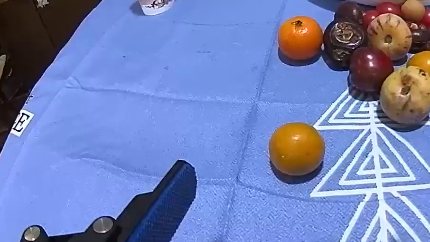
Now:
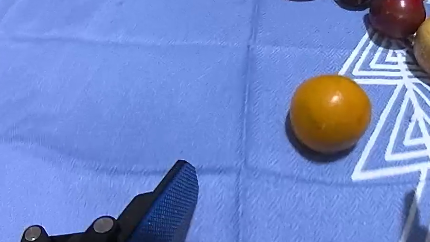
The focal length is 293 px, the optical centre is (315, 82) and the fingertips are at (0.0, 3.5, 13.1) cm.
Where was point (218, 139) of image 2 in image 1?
[223, 164]
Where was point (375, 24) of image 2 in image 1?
[351, 82]
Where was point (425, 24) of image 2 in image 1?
[386, 79]
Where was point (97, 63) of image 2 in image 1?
[148, 111]
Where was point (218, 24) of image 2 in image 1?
[235, 86]
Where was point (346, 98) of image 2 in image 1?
[303, 138]
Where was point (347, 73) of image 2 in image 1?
[324, 121]
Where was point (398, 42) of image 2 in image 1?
[373, 95]
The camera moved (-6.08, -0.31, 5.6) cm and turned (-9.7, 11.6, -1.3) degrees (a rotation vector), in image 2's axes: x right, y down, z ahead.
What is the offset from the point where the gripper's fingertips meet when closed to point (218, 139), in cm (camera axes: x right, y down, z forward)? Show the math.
Match in image 1: (223, 164)
Lens distortion: small
Corrected for the turn = (223, 164) rotated by (9.7, -11.6, 1.3) degrees = (155, 114)
Shift in x = 155 - 218 = -63 px
Pixels from centre = 155 - 315 = -160 px
Depth = (focal length · move right - pixels from centre · move ahead) / shift = (293 · (-6.08) - (-160) · 5.6) / (-63) = (-1781.44 - (-896)) / (-63) = -885.44 / (-63) = 14.1 cm
Right of the camera ≈ -4.9 cm
Down from the camera ≈ 2.8 cm
From the fingertips = (right, down, depth) - fingertips = (-4.9, 2.8, 14.1) - (0.0, 3.5, 13.1) = (-4.9, -0.7, 1.0) cm
Between the fingers? maybe
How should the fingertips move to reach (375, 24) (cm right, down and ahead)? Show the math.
Match in image 1: (351, 82)
Lens distortion: small
Corrected for the turn = (351, 82) rotated by (9.7, -11.6, 1.3) degrees = (292, 32)
Shift in x = 292 - 375 = -83 px
Pixels from centre = 292 - 315 = -23 px
Depth = (focal length · move right - pixels from centre · move ahead) / shift = (293 · (-6.08) - (-23) · 5.6) / (-83) = (-1781.44 - (-128.8)) / (-83) = -1652.64 / (-83) = 19.9 cm
Right of the camera ≈ 4.2 cm
Down from the camera ≈ -4.1 cm
From the fingertips = (right, down, depth) - fingertips = (4.2, -4.1, 19.9) - (0.0, 3.5, 13.1) = (4.2, -7.6, 6.8) cm
Between the fingers? no
